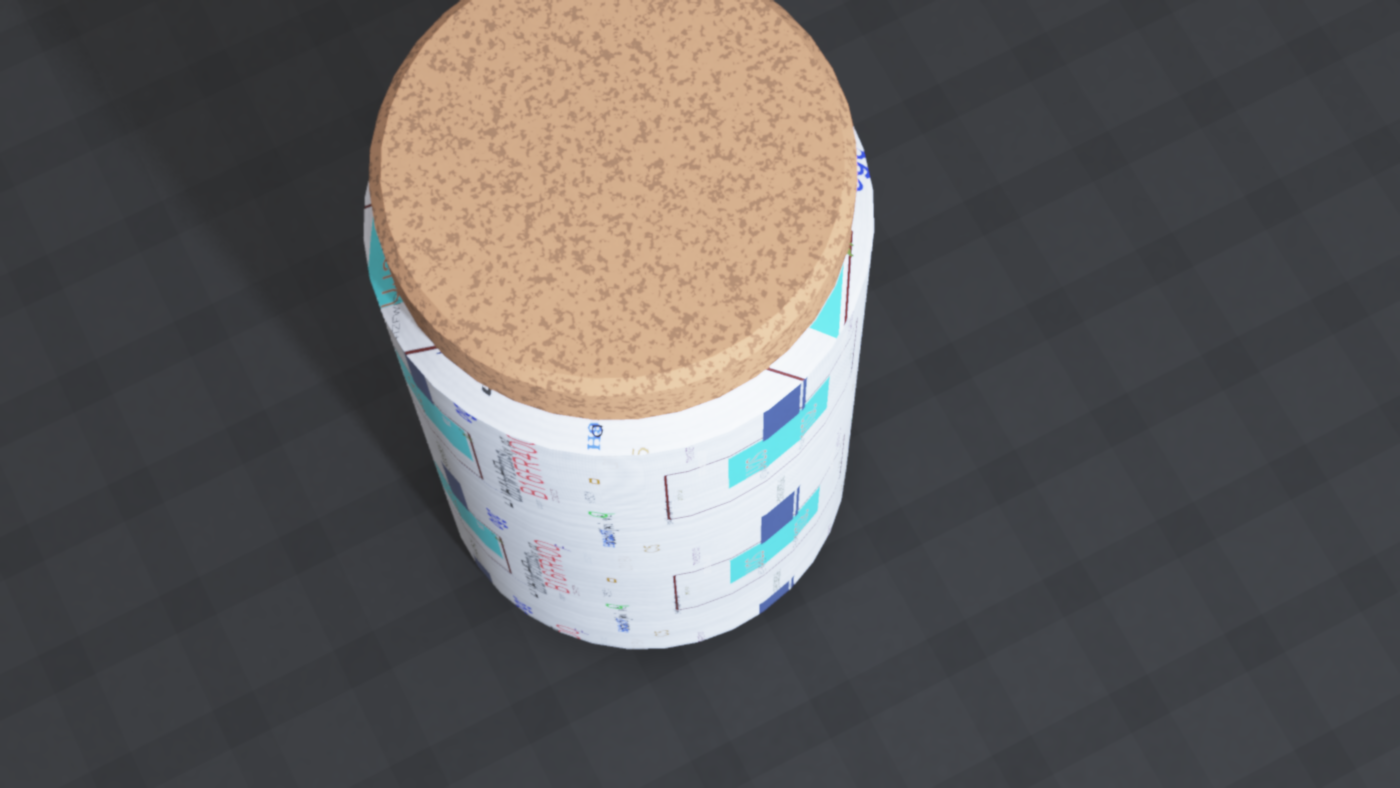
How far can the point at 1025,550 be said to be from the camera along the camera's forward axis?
0.529 meters

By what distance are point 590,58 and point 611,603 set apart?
12.1cm

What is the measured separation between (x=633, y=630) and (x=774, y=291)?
12.9 cm

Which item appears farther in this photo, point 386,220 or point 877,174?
point 877,174

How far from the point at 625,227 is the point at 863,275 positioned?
0.041m

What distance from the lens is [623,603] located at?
1.595ft

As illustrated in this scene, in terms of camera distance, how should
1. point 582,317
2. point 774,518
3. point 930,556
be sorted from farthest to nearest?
point 930,556 → point 774,518 → point 582,317

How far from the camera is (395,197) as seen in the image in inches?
15.66

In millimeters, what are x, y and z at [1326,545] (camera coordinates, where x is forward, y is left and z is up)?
(529, -123, -30)

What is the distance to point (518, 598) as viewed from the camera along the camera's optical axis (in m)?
0.513

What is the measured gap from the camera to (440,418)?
0.427 m

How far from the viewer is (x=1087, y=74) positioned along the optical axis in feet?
1.848

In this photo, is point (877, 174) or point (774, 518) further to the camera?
point (877, 174)

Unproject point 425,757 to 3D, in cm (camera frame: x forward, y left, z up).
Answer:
(51.7, 5.3, -7.0)

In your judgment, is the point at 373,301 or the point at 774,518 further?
the point at 373,301

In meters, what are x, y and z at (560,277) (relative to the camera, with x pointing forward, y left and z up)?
(0.393, 0.020, 0.017)

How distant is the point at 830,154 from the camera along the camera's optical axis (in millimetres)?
399

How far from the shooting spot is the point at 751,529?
1.517 ft

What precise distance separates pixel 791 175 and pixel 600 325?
3.7 cm

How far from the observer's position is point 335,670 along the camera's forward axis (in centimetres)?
52.3

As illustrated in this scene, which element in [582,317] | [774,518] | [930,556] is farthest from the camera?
[930,556]

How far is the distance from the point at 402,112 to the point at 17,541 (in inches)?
6.86

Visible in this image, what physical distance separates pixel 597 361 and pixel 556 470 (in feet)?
0.106
